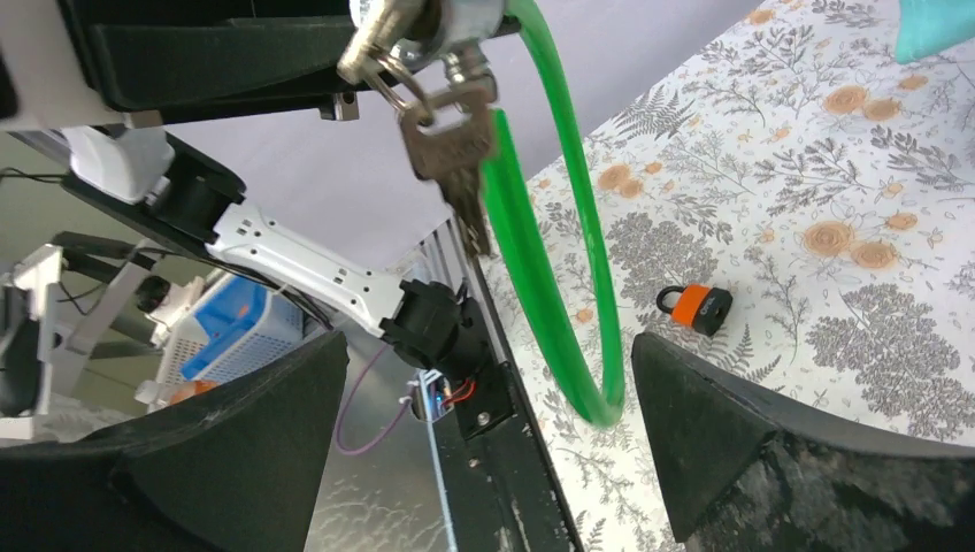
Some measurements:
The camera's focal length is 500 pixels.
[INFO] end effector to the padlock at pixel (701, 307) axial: 20 cm
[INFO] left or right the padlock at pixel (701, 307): right
